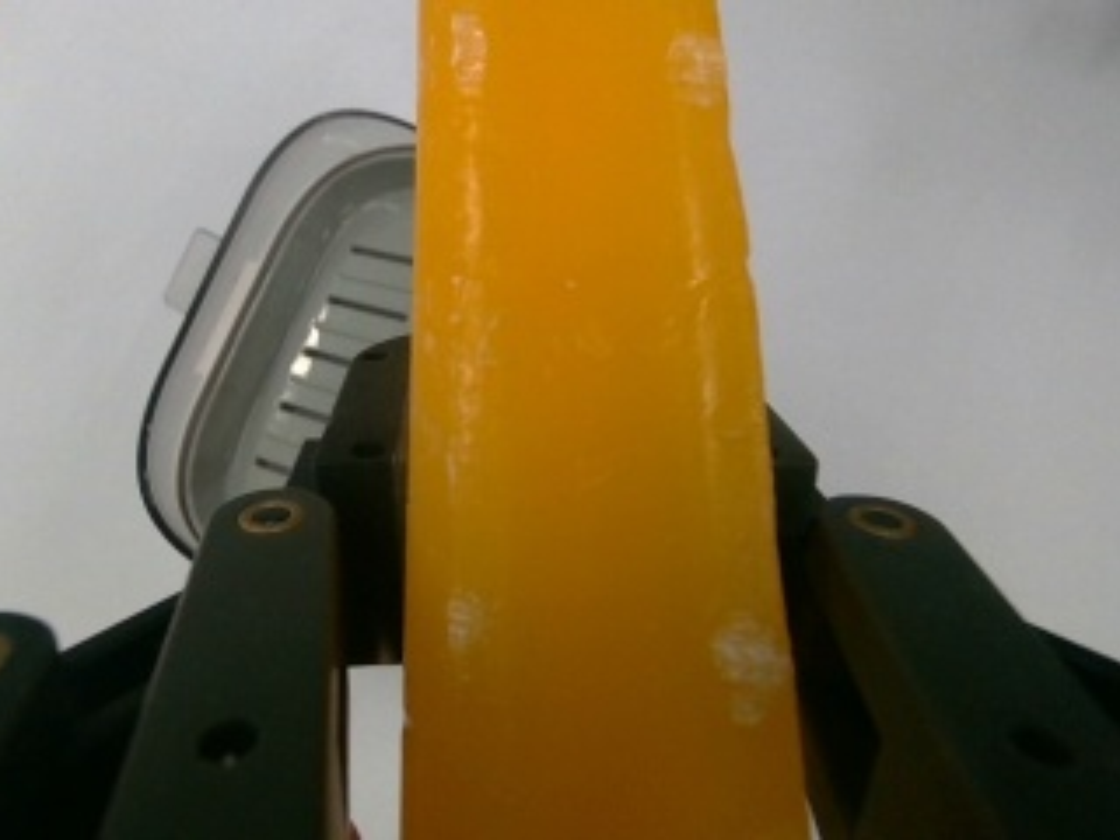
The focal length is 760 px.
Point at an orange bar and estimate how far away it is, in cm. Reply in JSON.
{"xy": [603, 705], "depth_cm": 6.7}
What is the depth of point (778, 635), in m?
0.07
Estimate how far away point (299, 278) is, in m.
0.21
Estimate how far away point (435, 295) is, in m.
0.08
